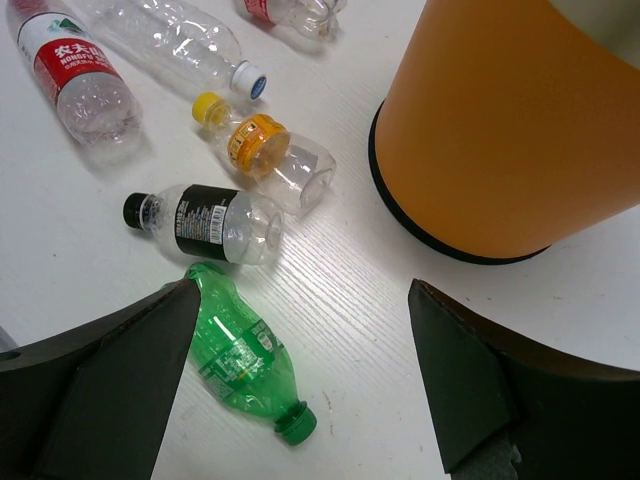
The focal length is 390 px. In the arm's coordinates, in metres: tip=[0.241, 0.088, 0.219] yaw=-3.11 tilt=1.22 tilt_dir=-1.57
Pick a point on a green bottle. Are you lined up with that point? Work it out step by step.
Green bottle: at (243, 362)
Spot straight below the gripper: (289, 340)
Error right in the image ≈ -0.034 m
Error up in the image ≈ -0.022 m
Image right, in the arm's axes = (cos(yaw), sin(yaw)) = (cos(-3.11), sin(-3.11)) = (-1.000, -0.032)
Image up, in the arm's axes = (-sin(yaw), cos(yaw)) = (0.032, -1.000)
Move = error right × image right + error up × image up = -0.034 × (-1.000, -0.032) + (-0.022) × (0.032, -1.000) = (0.033, 0.023) m
Target = tip + move = (0.241, 0.088) + (0.033, 0.023) = (0.274, 0.111) m
Distance to move = √(0.033² + 0.023²) = 0.040 m
Lined up (within 0.02 m)? 0.040 ≥ 0.02, so no
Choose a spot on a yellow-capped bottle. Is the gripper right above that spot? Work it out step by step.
Yellow-capped bottle: at (292, 169)
Spot straight below the gripper: (289, 340)
Error right in the image ≈ -0.004 m
Error up in the image ≈ 0.137 m
Image right, in the arm's axes = (cos(yaw), sin(yaw)) = (cos(-3.11), sin(-3.11)) = (-1.000, -0.032)
Image up, in the arm's axes = (-sin(yaw), cos(yaw)) = (0.032, -1.000)
Move = error right × image right + error up × image up = -0.004 × (-1.000, -0.032) + 0.137 × (0.032, -1.000) = (0.008, -0.137) m
Target = tip + move = (0.241, 0.088) + (0.008, -0.137) = (0.249, -0.049) m
Distance to move = √(0.008² + (-0.137)²) = 0.137 m
Lined up (within 0.02 m)? 0.137 ≥ 0.02, so no
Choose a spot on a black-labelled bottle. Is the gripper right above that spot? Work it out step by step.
Black-labelled bottle: at (212, 222)
Spot straight below the gripper: (289, 340)
Error right in the image ≈ -0.063 m
Error up in the image ≈ 0.082 m
Image right, in the arm's axes = (cos(yaw), sin(yaw)) = (cos(-3.11), sin(-3.11)) = (-1.000, -0.032)
Image up, in the arm's axes = (-sin(yaw), cos(yaw)) = (0.032, -1.000)
Move = error right × image right + error up × image up = -0.063 × (-1.000, -0.032) + 0.082 × (0.032, -1.000) = (0.066, -0.080) m
Target = tip + move = (0.241, 0.088) + (0.066, -0.080) = (0.307, 0.008) m
Distance to move = √(0.066² + (-0.080)²) = 0.104 m
Lined up (within 0.02 m)? 0.104 ≥ 0.02, so no
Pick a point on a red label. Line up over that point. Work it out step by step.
Red label: at (63, 59)
Spot straight below the gripper: (289, 340)
Error right in the image ≈ -0.200 m
Error up in the image ≈ 0.219 m
Image right, in the arm's axes = (cos(yaw), sin(yaw)) = (cos(-3.11), sin(-3.11)) = (-1.000, -0.032)
Image up, in the arm's axes = (-sin(yaw), cos(yaw)) = (0.032, -1.000)
Move = error right × image right + error up × image up = -0.200 × (-1.000, -0.032) + 0.219 × (0.032, -1.000) = (0.207, -0.213) m
Target = tip + move = (0.241, 0.088) + (0.207, -0.213) = (0.448, -0.125) m
Distance to move = √(0.207² + (-0.213)²) = 0.297 m
Lined up before moving (within 0.02 m)? 0.297 ≥ 0.02, so no
